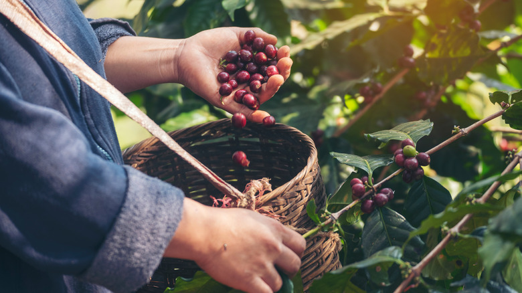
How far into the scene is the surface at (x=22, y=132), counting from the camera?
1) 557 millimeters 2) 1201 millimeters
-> 1
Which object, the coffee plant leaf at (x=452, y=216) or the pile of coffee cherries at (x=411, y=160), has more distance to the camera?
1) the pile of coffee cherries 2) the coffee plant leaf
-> 1
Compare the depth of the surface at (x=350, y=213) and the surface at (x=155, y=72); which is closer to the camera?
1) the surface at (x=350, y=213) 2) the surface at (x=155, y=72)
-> 1
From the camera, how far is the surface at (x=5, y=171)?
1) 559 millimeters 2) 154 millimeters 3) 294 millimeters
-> 1
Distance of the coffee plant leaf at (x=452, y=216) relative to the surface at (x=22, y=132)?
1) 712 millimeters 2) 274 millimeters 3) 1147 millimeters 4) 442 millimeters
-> 4
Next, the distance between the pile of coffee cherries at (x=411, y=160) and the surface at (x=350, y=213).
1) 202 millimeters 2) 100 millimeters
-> 2
